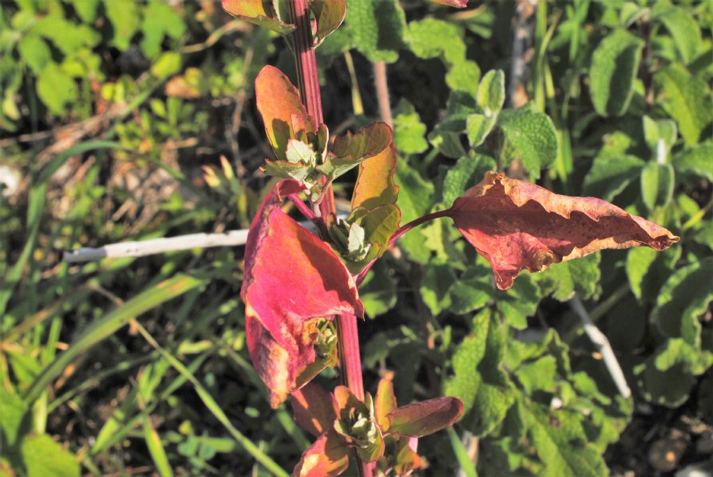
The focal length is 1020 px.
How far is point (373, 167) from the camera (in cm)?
23.3
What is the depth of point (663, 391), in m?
0.354
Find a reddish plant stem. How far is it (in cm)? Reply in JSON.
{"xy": [402, 233], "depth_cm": 23.1}
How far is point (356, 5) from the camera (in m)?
0.320
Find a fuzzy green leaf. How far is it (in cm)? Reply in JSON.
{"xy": [482, 376], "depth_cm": 32.8}
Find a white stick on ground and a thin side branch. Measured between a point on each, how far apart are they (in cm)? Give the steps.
White stick on ground: at (165, 245), depth ≈ 34.8 cm
Thin side branch: at (601, 347), depth ≈ 35.8 cm
Difference in the image plane ≈ 15.5 cm
Depth difference = 35.8 - 34.8 = 1.0 cm
Straight-line distance = √(difference in the image plane² + depth difference²) = √(15.5² + 1.0²) = 15.5 cm
